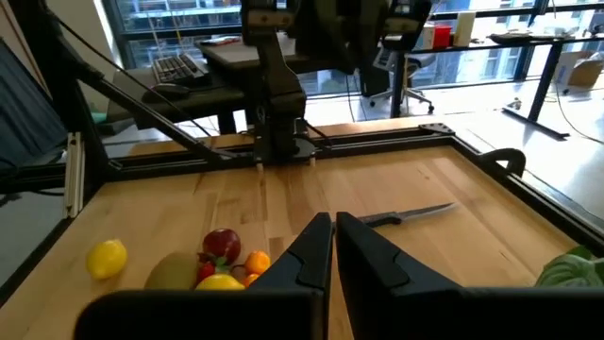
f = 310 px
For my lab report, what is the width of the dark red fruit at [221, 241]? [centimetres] 4.4 cm
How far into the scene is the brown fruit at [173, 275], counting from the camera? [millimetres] 333 mm
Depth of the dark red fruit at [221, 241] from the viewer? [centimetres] 37.7 cm
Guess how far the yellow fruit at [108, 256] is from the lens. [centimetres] 37.3 cm
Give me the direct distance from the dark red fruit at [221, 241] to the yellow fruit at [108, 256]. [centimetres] 14.1 cm
